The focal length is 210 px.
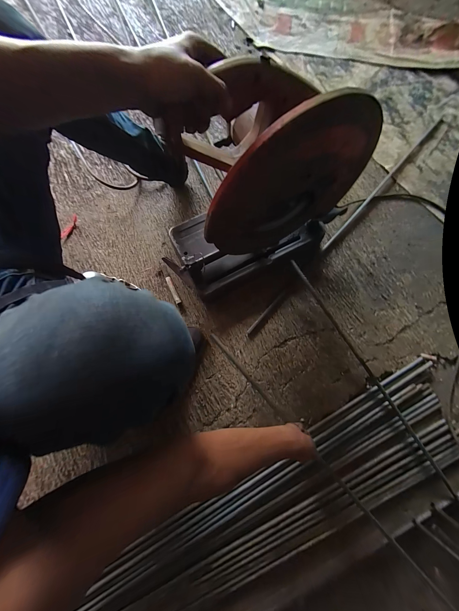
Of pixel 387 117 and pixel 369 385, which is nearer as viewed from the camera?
pixel 369 385

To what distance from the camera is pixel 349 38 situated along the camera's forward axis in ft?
3.179

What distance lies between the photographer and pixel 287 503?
1.918 ft

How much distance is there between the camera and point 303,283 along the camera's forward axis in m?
0.694

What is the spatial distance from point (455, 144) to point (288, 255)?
910 mm

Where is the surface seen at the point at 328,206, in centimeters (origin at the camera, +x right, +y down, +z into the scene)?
(24.6, -24.6, 53.4)

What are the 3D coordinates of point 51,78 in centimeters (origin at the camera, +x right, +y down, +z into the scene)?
(-19.8, -25.3, 24.1)

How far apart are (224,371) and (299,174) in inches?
21.15

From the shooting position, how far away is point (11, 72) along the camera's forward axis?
0.233 meters

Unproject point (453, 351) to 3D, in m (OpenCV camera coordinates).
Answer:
(0.724, 0.149, 0.683)

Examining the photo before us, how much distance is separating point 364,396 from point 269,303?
1.332ft

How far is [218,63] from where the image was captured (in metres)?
0.272

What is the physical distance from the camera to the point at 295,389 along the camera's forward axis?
2.131 ft

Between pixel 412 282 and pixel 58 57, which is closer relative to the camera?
pixel 58 57

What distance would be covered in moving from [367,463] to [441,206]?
93.2cm

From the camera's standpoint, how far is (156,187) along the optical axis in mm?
808

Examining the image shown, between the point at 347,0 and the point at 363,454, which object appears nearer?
the point at 363,454

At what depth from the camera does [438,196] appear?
2.648 feet

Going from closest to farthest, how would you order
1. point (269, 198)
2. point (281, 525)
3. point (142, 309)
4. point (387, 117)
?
point (142, 309) → point (269, 198) → point (281, 525) → point (387, 117)

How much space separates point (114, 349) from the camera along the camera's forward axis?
12.5 cm

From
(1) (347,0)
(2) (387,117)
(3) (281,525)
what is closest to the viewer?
(3) (281,525)

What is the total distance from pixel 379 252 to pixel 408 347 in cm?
33.5

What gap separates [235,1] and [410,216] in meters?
1.321
